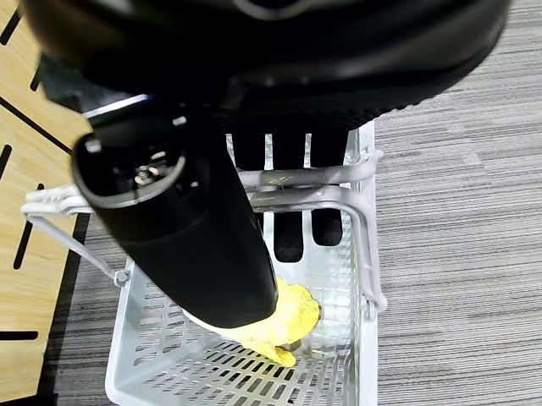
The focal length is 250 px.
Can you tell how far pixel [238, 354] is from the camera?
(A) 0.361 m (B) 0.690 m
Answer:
A
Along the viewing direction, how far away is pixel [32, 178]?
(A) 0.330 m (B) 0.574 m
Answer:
B
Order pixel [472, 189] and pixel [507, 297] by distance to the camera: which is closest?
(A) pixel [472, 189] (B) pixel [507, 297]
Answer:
B
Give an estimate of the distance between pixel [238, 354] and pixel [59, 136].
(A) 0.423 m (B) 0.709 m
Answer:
B
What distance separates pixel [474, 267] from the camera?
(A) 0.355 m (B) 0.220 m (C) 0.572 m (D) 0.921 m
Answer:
C
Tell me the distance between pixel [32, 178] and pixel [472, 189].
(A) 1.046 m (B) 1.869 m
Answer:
A
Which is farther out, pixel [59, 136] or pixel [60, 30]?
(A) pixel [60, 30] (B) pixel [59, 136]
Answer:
B
